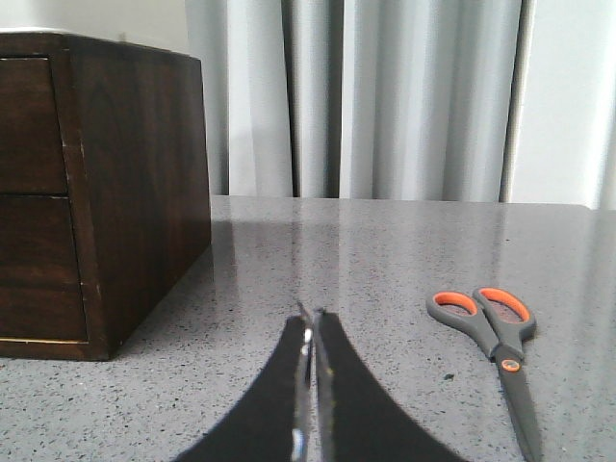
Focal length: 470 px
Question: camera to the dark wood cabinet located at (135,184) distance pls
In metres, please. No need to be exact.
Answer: 0.35 metres.

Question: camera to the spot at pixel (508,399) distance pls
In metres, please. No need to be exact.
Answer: 0.28 metres.

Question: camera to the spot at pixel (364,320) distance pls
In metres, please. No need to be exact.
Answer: 0.38 metres.

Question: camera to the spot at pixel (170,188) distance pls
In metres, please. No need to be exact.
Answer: 0.41 metres.

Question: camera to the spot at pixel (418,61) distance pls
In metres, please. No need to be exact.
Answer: 0.69 metres.

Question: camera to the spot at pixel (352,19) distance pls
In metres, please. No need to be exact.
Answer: 0.67 metres.

